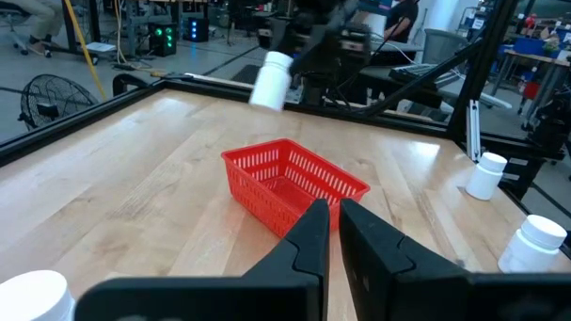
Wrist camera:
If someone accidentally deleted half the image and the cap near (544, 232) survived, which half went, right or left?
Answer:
left
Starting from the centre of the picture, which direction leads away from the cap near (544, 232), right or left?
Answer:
left
